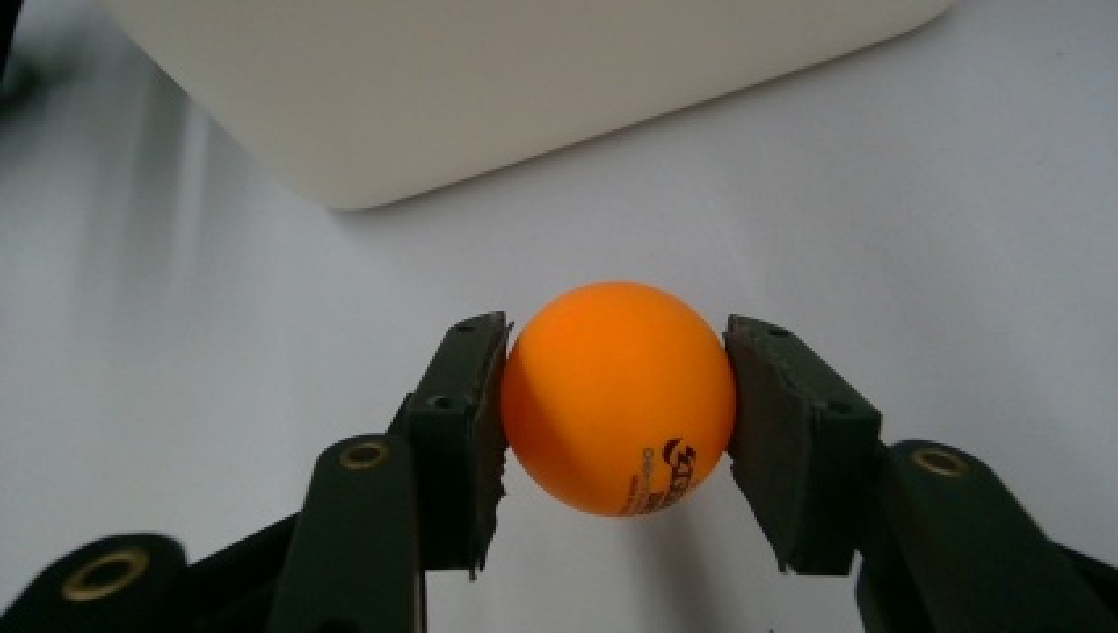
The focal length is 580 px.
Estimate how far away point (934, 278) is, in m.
0.16
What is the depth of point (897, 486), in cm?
6.0
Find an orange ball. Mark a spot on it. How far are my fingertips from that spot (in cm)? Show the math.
Where the fingertips would meet: at (603, 349), depth ≈ 11.2 cm
Orange ball: at (618, 375), depth ≈ 7.2 cm
Forward = object depth - fingertip depth = 7.2 - 11.2 = -4.0 cm
Right of the fingertips ≈ -0.1 cm
Down from the fingertips ≈ 0.1 cm
Distance = √(forward² + right² + down²) = √((-4.0)² + (-0.1)² + 0.1²) = 4.0 cm
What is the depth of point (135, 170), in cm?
23.8
